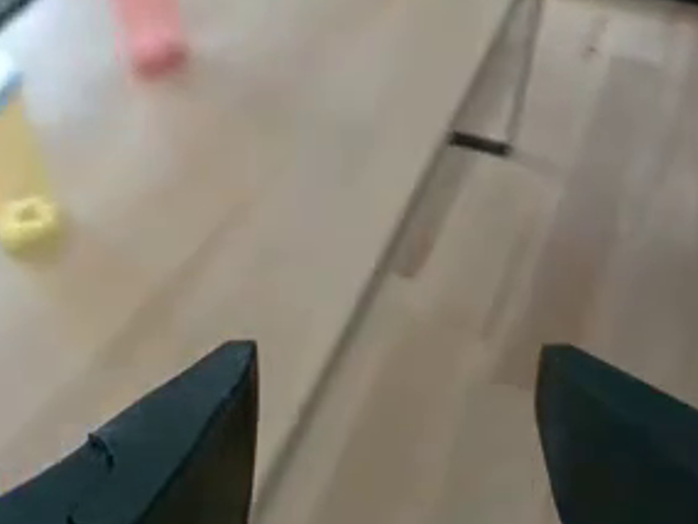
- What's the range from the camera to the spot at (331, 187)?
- 0.26 m.
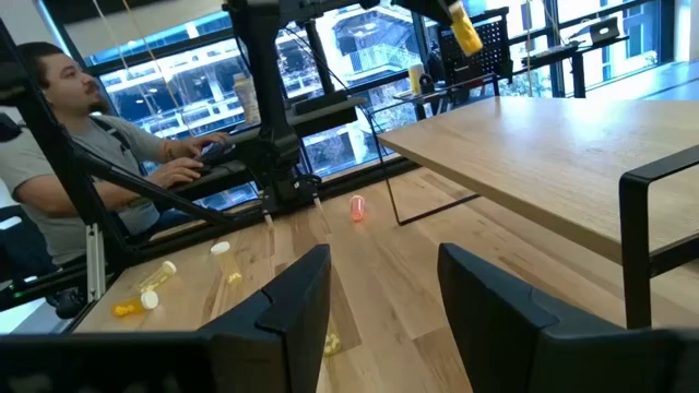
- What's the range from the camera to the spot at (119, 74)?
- 2.72 m.
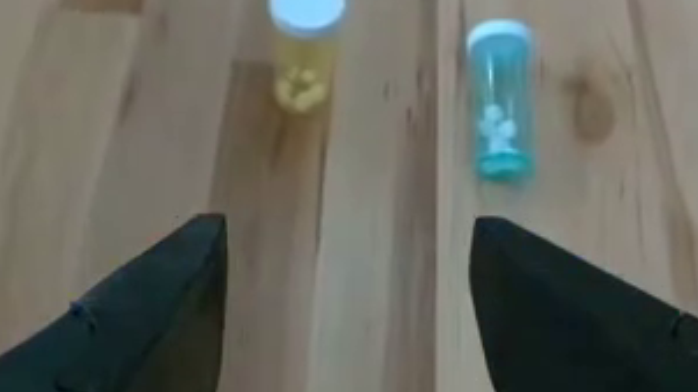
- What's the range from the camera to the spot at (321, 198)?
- 0.29 m.
